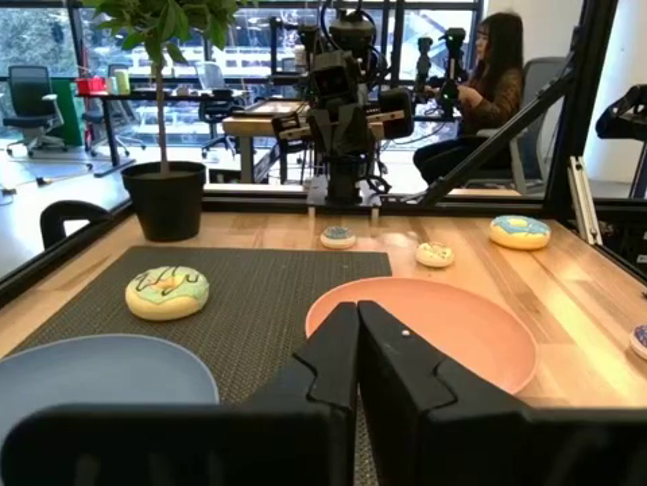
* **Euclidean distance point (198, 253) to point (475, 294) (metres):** 0.337
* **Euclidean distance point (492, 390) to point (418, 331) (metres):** 0.339
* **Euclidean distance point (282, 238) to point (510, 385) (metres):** 0.375
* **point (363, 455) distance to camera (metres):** 0.267
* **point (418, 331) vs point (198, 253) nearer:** point (418, 331)
